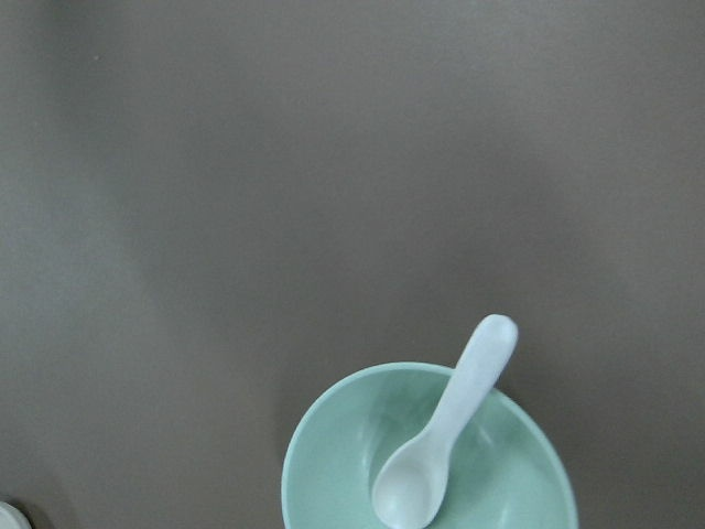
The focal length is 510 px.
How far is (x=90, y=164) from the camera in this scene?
36.5 centimetres

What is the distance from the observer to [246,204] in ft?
1.056

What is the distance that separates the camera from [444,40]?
280 millimetres

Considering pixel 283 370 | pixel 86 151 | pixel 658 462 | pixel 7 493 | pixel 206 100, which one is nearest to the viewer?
pixel 658 462

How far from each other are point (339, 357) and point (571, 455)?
132mm

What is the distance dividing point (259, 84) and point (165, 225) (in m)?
0.112

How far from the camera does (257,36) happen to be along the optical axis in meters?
0.321

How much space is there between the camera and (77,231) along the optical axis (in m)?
0.369

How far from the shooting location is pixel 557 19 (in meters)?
0.261

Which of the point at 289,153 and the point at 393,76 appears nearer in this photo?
the point at 393,76

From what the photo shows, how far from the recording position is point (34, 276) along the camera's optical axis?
383 mm

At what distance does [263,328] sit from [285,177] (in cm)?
9.4

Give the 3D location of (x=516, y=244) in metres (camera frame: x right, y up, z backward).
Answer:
(0.085, 0.010, -0.266)

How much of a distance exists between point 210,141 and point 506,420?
243 millimetres

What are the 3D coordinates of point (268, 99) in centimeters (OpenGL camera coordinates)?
(-5.3, 10.2, -31.7)

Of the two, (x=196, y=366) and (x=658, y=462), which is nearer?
(x=658, y=462)

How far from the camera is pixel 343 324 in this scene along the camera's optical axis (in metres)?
0.299

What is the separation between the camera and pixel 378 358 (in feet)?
0.955

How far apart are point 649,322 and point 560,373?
4.8 cm

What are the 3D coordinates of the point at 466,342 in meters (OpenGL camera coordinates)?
(0.061, -0.043, -0.275)

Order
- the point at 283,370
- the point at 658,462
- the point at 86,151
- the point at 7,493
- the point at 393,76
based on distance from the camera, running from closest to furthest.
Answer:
the point at 658,462, the point at 393,76, the point at 283,370, the point at 86,151, the point at 7,493

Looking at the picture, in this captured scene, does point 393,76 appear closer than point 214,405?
Yes

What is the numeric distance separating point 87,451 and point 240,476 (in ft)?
0.416
